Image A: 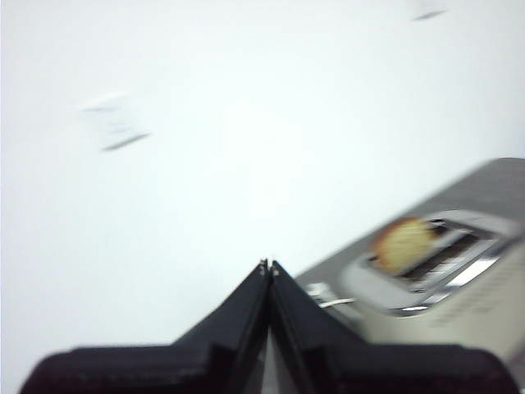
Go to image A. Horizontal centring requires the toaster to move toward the left.
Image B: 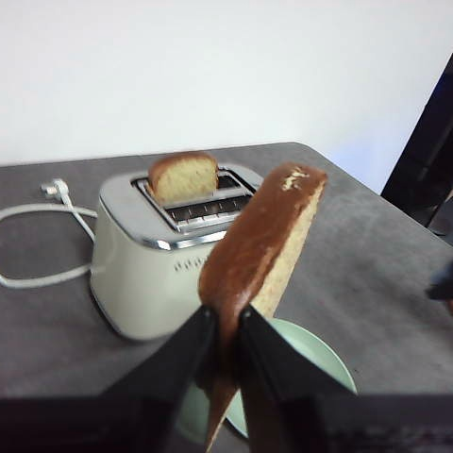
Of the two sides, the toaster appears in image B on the left.
